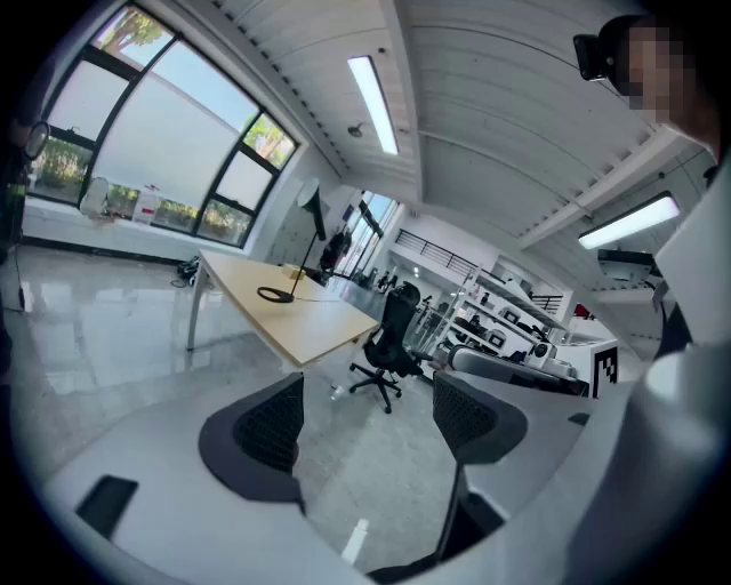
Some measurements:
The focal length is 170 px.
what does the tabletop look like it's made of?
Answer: light-coloured wood
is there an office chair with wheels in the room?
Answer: yes, there's a black office chair on wheels near the table.
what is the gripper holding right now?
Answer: nothing, it's empty
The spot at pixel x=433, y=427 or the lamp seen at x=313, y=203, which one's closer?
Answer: The lamp seen at x=313, y=203.
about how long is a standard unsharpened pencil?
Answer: about 19 cm
